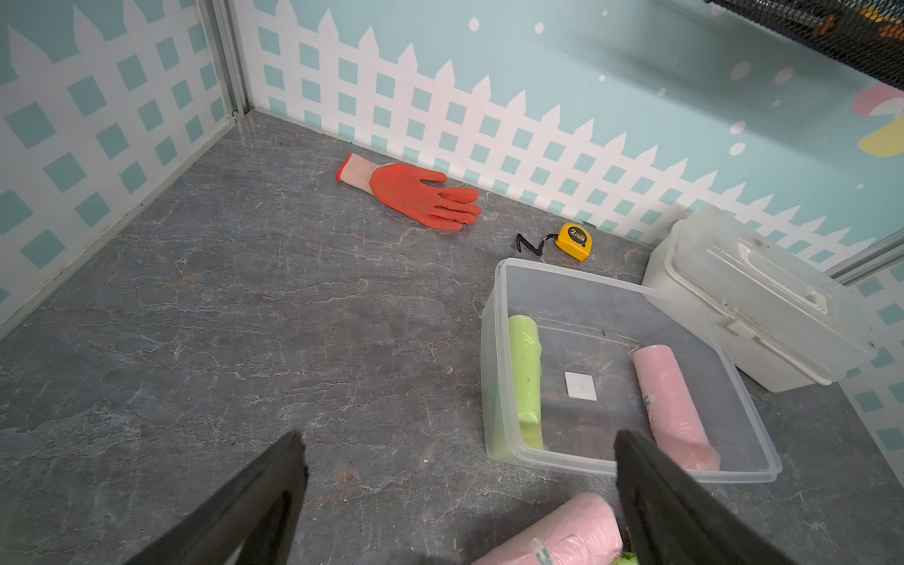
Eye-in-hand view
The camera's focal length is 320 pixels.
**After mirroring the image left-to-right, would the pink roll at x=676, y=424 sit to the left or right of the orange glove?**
left

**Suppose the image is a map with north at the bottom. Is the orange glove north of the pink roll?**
no

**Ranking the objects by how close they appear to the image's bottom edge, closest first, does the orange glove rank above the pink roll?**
no

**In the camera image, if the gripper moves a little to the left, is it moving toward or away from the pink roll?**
away from

